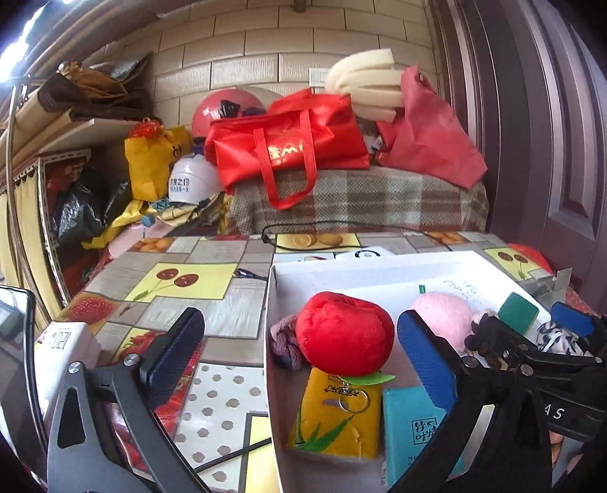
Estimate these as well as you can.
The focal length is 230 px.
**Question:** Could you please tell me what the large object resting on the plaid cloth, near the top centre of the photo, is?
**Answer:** It is a shiny red bag with handles.

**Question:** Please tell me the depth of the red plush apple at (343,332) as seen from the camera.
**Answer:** about 124 mm

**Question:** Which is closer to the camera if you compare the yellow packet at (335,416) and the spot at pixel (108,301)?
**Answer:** the yellow packet at (335,416)

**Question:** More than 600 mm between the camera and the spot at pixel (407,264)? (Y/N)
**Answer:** N

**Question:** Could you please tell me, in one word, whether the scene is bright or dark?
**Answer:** Bright

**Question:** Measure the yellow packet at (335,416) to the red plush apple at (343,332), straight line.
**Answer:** about 53 mm

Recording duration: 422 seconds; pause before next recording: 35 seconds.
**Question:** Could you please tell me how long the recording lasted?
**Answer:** The recording lasted 422 seconds.

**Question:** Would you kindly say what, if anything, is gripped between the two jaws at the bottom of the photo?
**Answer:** The jaws are open and do not appear to be gripping anything.

